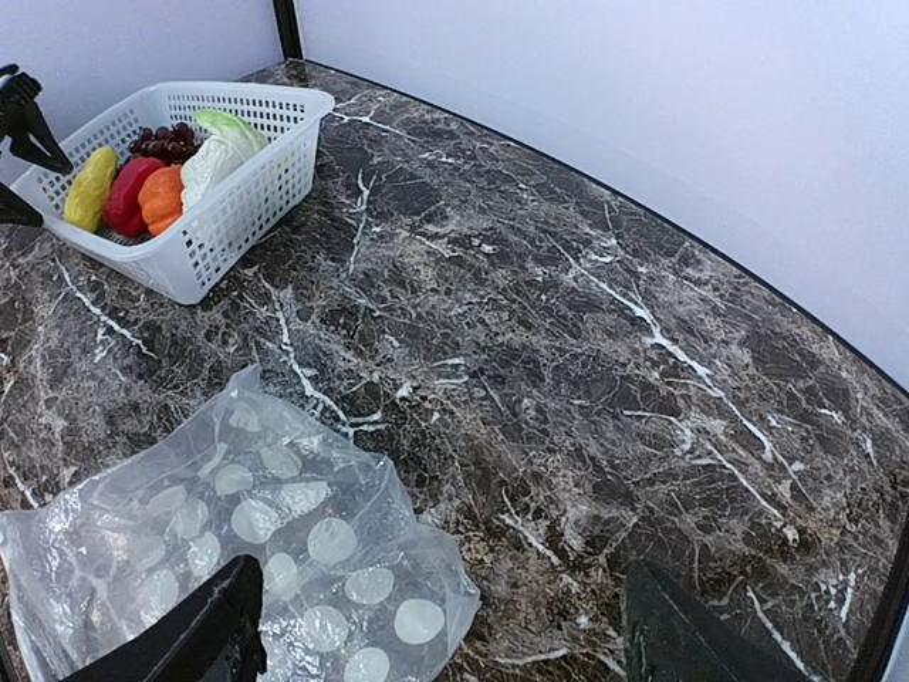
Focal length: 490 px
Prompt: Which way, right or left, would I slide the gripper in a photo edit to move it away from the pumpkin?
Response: Right.

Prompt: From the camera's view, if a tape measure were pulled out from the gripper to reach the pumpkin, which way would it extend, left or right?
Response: Left.

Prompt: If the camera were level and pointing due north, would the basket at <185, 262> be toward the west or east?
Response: West.

